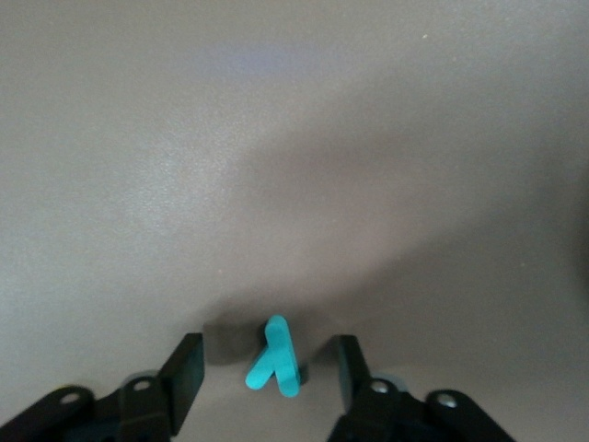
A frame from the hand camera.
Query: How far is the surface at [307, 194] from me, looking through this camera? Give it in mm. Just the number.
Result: 147
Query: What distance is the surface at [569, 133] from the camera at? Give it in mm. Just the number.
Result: 136
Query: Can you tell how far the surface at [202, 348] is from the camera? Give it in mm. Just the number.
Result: 158
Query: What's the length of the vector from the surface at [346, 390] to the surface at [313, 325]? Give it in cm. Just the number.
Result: 3.2
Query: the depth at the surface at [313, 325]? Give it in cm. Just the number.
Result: 15.6
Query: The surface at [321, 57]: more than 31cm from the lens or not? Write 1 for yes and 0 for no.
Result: 0
